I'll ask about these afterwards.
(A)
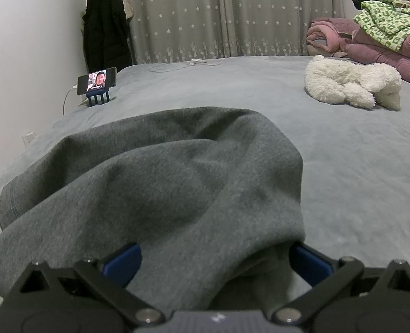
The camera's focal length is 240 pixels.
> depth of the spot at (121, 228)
14.3 cm
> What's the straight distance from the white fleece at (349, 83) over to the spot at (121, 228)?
61.6 cm
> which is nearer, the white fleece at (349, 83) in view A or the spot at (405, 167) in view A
The spot at (405, 167) in view A
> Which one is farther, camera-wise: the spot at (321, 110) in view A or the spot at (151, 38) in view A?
The spot at (151, 38) in view A
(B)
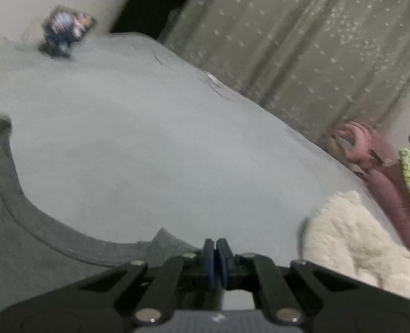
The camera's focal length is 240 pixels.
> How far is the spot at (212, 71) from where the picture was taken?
197.8 cm
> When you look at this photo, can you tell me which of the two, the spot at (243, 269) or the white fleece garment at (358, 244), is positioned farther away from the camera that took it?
The white fleece garment at (358, 244)
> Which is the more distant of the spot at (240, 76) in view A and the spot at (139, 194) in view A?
The spot at (240, 76) in view A
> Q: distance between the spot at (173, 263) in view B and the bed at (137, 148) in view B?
23.7 cm
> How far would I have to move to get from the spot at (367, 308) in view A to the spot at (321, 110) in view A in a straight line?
48.8 cm
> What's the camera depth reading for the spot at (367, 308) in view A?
4.6 cm
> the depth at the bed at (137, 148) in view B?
30.5 cm
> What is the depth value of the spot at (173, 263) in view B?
8.9 cm
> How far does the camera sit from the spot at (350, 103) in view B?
186.9 cm
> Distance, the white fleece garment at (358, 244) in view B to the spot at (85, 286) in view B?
34.7 cm
